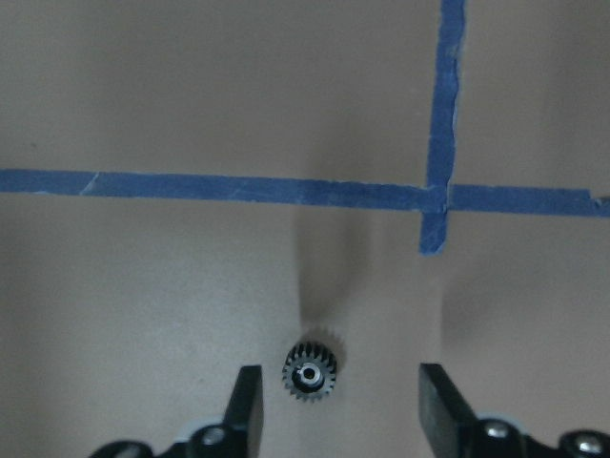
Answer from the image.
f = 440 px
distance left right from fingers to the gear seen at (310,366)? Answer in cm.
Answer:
left 1.0cm
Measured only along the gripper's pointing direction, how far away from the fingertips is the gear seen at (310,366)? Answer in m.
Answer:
approx. 0.021m
